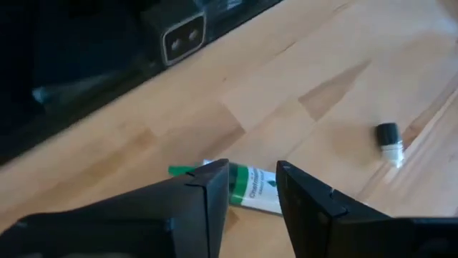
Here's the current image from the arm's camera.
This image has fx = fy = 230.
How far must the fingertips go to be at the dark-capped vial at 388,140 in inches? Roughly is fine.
about 8 inches
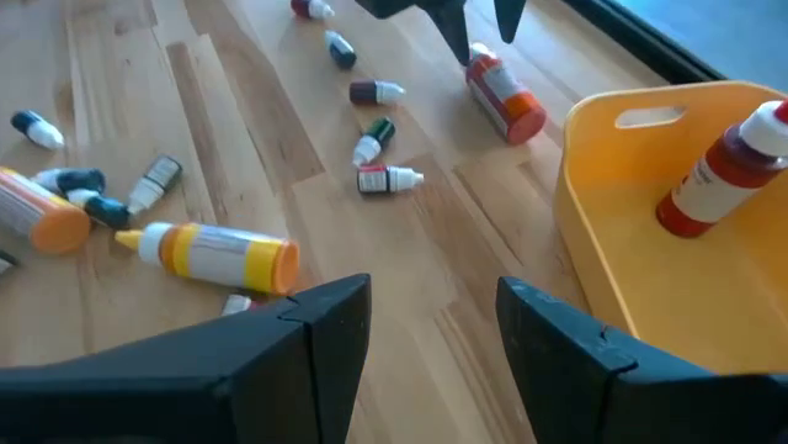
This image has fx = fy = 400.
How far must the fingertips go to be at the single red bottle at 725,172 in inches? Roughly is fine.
about 9 inches
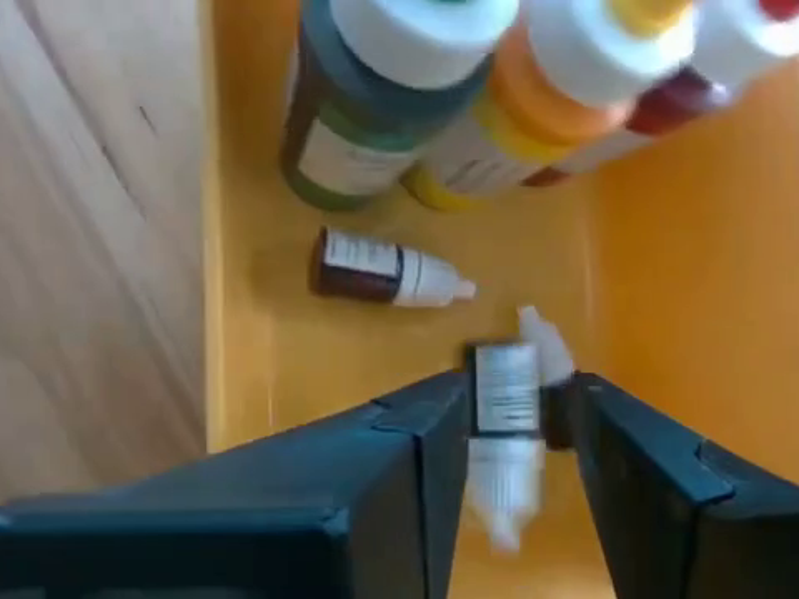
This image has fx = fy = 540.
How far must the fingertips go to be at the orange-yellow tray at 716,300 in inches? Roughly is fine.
about 3 inches
